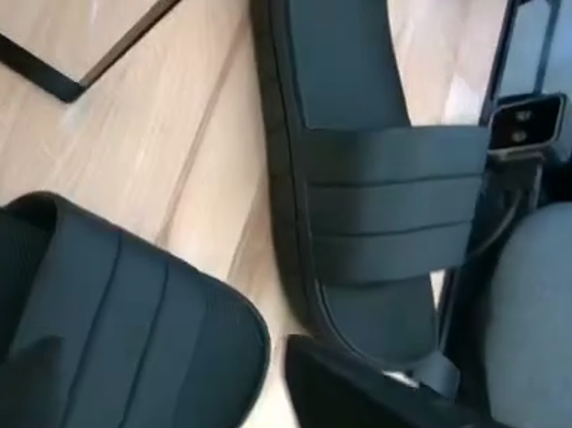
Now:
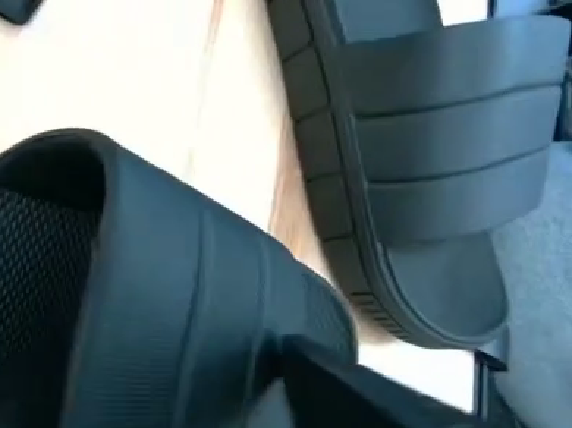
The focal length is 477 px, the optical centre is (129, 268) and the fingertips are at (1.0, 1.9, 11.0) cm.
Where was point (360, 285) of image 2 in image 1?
[304, 310]
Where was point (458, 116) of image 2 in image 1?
[384, 193]
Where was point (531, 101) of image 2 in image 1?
[448, 187]
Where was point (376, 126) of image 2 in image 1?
[321, 193]
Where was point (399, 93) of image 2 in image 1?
[340, 171]
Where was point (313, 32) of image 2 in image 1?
[286, 117]
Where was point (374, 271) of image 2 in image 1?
[312, 301]
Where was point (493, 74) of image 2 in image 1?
[411, 165]
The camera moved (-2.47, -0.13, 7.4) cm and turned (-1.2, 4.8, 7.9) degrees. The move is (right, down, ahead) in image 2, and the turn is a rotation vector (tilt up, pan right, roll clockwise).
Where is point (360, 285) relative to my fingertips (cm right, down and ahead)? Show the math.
In image 1: (304, 310)
Lens distortion: small
With the camera's turn undone = (304, 310) rotated by (1.2, -4.8, -7.9) degrees = (263, 278)
Disparity in x = 263 - 360 = -97 px
Pixels from centre = 263 - 129 = 134 px
Depth = (focal length · move right - pixels from centre · move ahead) / disparity = (477 · (-2.47) - 134 · 7.4) / (-97) = (-1178.19 - 991.6) / (-97) = -2169.79 / (-97) = 22.4 cm
Right of the camera = (x - centre x) · depth / focal length = (360 - 129) · 22.4 / 477 = 10.8 cm
Down from the camera = (y - centre y) · depth / focal length = (285 - 268) · 22.4 / 477 = 0.8 cm
Offset = (right, down, depth) - fingertips = (10.8, 0.8, 22.4) - (1.0, 1.9, 11.0) = (9.8, -1.1, 11.4) cm
Between the fingers? no
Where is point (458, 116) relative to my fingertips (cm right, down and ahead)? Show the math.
In image 1: (384, 193)
Lens distortion: small
With the camera's turn undone = (384, 193) rotated by (1.2, -4.8, -7.9) degrees = (323, 155)
Disparity in x = 323 - 458 = -135 px
Pixels from centre = 323 - 129 = 194 px
Depth = (focal length · move right - pixels from centre · move ahead) / disparity = (477 · (-2.47) - 194 · 7.4) / (-135) = (-1178.19 - 1435.6) / (-135) = -2613.79 / (-135) = 19.4 cm
Right of the camera ≈ 13.5 cm
Down from the camera ≈ -6.3 cm
Offset = (right, down, depth) - fingertips = (13.5, -6.3, 19.4) - (1.0, 1.9, 11.0) = (12.5, -8.2, 8.4) cm
Between the fingers? no
